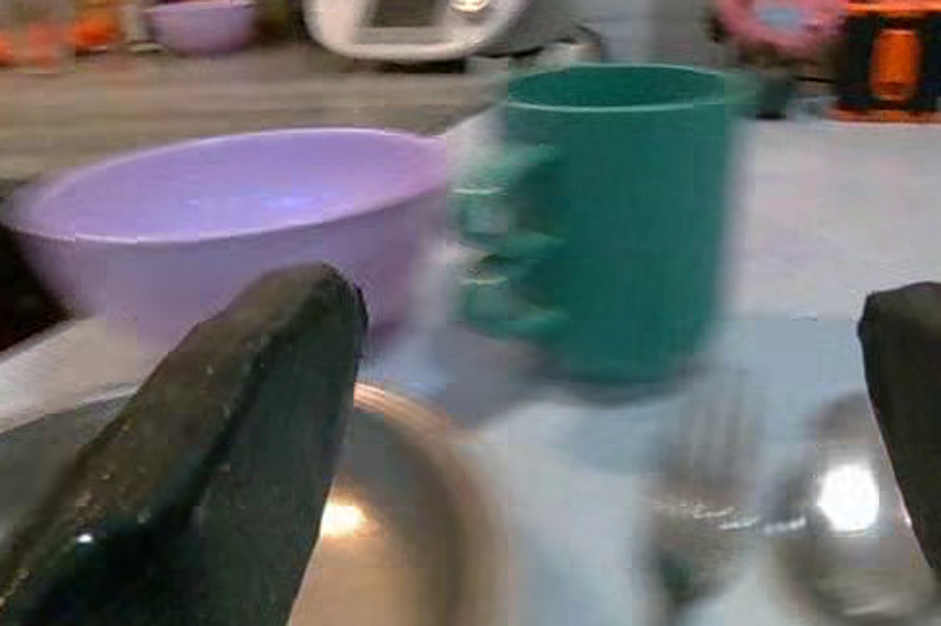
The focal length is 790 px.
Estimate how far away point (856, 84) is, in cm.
58.5
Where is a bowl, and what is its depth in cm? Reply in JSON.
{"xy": [194, 28], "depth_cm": 101.8}
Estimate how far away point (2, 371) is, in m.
0.29
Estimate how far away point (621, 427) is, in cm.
23.8
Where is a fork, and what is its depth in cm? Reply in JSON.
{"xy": [706, 478], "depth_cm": 20.2}
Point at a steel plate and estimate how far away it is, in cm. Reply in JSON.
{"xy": [400, 617], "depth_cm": 16.4}
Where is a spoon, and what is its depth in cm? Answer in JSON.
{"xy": [851, 559], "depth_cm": 16.6}
